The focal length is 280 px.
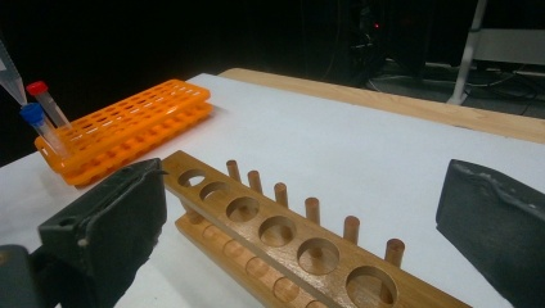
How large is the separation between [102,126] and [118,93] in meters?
0.755

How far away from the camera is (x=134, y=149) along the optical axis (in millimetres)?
398

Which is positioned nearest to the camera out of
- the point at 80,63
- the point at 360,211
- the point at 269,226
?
the point at 269,226

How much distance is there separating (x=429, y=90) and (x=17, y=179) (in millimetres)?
1961

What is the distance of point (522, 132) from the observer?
36.2 centimetres

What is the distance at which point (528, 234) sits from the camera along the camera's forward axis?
0.201 ft

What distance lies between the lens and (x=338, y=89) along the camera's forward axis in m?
0.550

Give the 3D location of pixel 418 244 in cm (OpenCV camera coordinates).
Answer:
(12.6, 7.8, 23.9)

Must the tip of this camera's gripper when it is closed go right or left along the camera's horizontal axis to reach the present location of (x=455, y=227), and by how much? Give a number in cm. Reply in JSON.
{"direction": "right", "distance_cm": 4.4}

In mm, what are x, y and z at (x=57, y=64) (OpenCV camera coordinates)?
(-665, -276, 858)

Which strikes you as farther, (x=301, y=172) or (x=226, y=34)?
(x=226, y=34)

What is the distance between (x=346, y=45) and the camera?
1.526m

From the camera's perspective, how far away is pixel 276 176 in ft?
1.107

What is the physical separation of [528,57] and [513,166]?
1.456 meters

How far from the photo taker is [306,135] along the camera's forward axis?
39.9 centimetres

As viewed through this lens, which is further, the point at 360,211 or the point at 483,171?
the point at 360,211

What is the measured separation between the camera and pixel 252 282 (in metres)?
0.217

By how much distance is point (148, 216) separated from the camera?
0.250ft

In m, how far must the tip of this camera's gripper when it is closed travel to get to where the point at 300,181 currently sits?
0.215

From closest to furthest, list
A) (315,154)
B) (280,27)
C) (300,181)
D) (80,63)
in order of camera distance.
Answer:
(300,181)
(315,154)
(80,63)
(280,27)

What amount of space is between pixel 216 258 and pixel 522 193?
0.733 ft

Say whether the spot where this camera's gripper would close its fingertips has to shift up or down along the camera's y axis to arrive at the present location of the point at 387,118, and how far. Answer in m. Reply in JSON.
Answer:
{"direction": "up", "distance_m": 0.057}

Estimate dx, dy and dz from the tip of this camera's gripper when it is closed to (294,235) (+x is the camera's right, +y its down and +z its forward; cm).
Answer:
(0.5, 4.3, 5.5)

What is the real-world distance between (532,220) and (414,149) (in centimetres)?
30.4

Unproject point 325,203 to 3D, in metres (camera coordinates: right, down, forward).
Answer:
(0.056, 0.052, 0.293)

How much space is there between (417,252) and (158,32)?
4.078ft

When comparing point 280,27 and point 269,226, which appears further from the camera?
point 280,27
